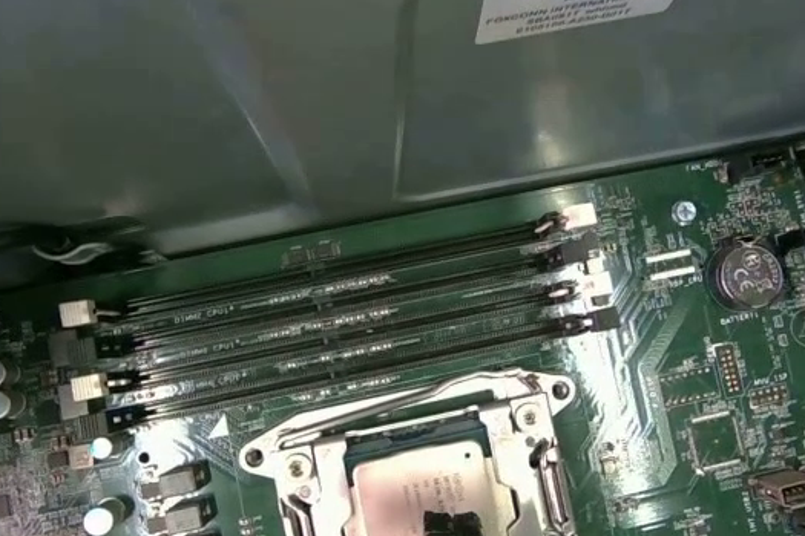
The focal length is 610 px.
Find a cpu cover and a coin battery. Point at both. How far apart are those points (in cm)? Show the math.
Cpu cover: pixel (324, 492), depth: about 17.4 cm
Coin battery: pixel (741, 271), depth: about 18.7 cm
Gap in the image plane: about 14.3 cm
Depth gap = 18.7 - 17.4 = 1.3 cm
Total distance = sqrt(gap in the image plane^2 + depth gap^2) = sqrt(14.3^2 + 1.3^2) = 14.4 cm
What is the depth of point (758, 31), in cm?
10.7
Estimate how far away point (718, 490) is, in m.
0.187
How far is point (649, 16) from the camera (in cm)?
9.3
